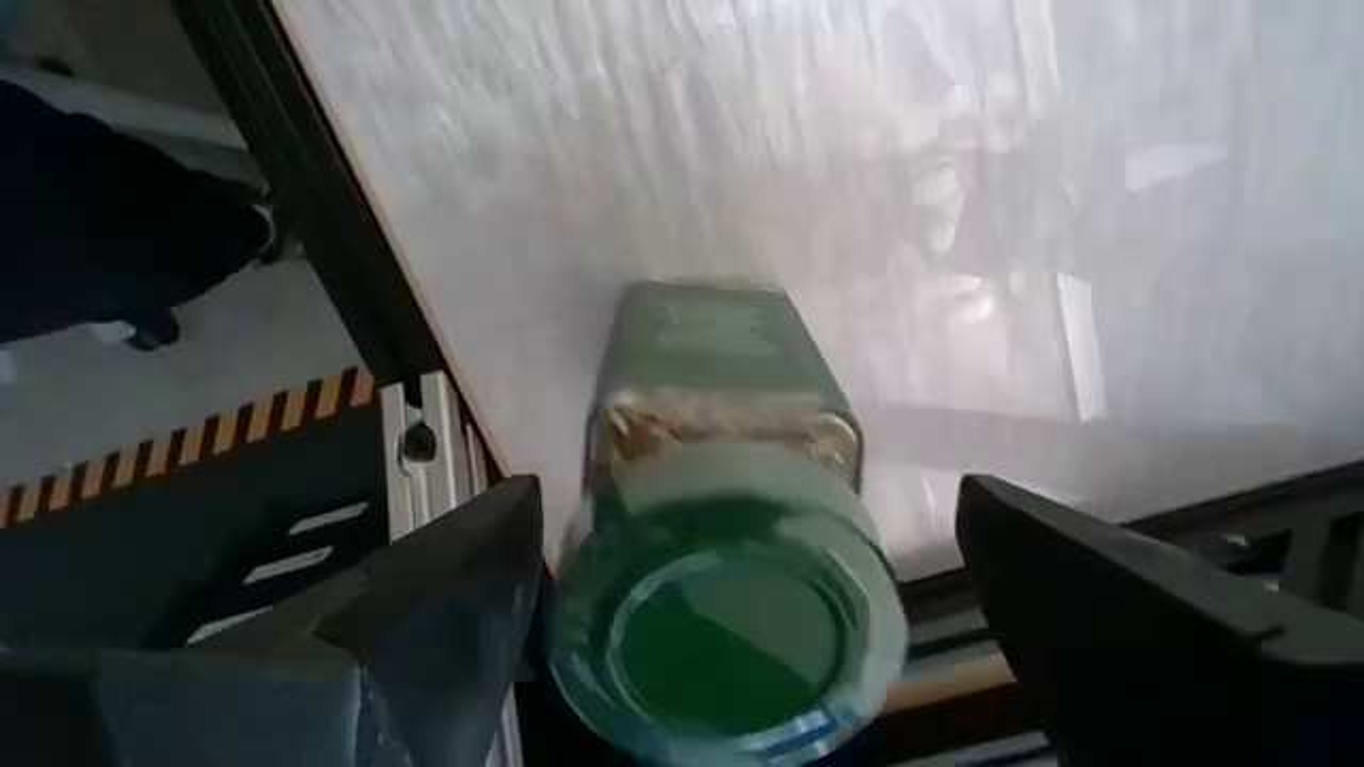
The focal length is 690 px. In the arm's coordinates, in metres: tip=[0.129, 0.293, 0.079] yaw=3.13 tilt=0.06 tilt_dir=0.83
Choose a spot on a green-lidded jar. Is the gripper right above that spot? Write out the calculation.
Green-lidded jar: at (725, 557)
Where the gripper would land: (750, 504)
Offset right in the image ≈ -0.005 m
Offset up in the image ≈ 0.010 m (measured in the arm's xy plane; from this camera angle, the point appears below the landing spot)
Image right, in the arm's axes = (cos(yaw), sin(yaw)) = (cos(3.13), sin(3.13)) = (-1.000, 0.012)
Image up, in the arm's axes = (-sin(yaw), cos(yaw)) = (-0.012, -1.000)
Move = offset right × image right + offset up × image up = -0.005 × (-1.000, 0.012) + 0.010 × (-0.012, -1.000) = (0.005, -0.010) m
Target = tip + move = (0.129, 0.293) + (0.005, -0.010) = (0.134, 0.283) m
Distance to move = √(0.005² + (-0.010)²) = 0.011 m
Lined up (within 0.02 m)? 0.011 < 0.02, so yes
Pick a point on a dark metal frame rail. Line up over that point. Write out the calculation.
Dark metal frame rail: at (320, 214)
Where the gripper would land: (750, 504)
Offset right in the image ≈ -0.106 m
Offset up in the image ≈ 0.032 m
Image right, in the arm's axes = (cos(yaw), sin(yaw)) = (cos(3.13), sin(3.13)) = (-1.000, 0.012)
Image up, in the arm's axes = (-sin(yaw), cos(yaw)) = (-0.012, -1.000)
Move = offset right × image right + offset up × image up = -0.106 × (-1.000, 0.012) + 0.032 × (-0.012, -1.000) = (0.106, -0.033) m
Target = tip + move = (0.129, 0.293) + (0.106, -0.033) = (0.235, 0.260) m
Distance to move = √(0.106² + (-0.033)²) = 0.111 m
Already lined up (within 0.02 m)? 0.111 ≥ 0.02, so no
